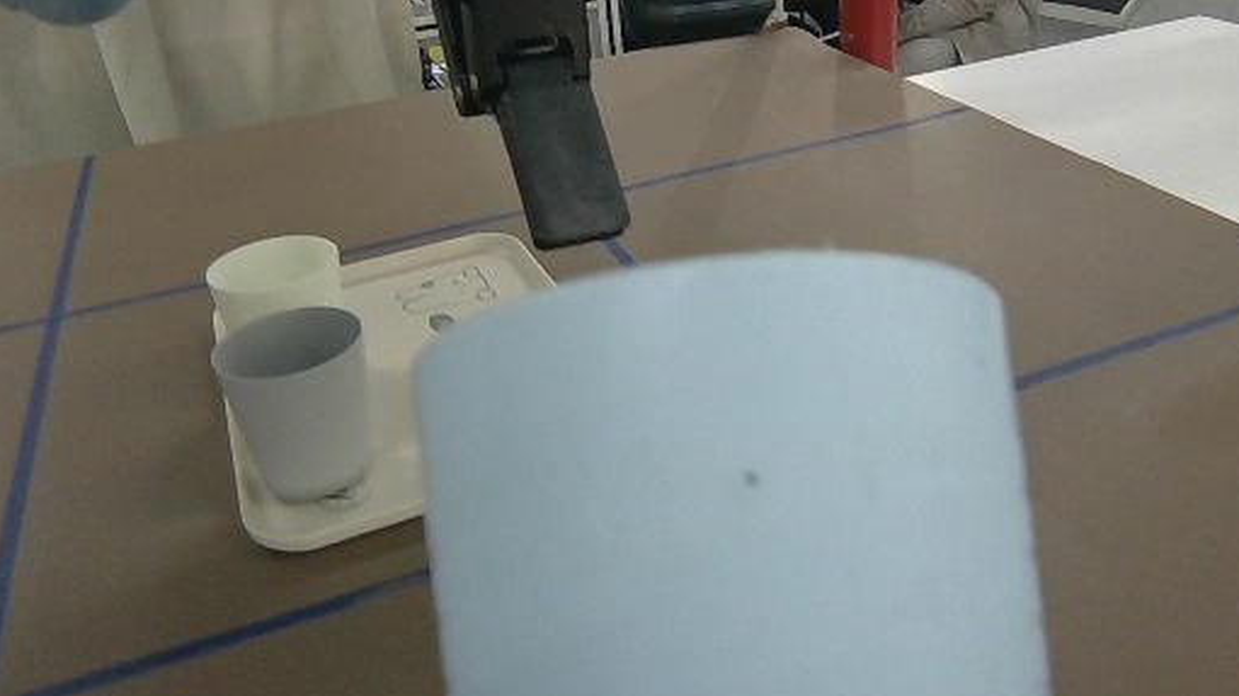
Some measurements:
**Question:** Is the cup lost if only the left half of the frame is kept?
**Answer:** No

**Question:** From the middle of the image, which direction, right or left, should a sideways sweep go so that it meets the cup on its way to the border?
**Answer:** Left

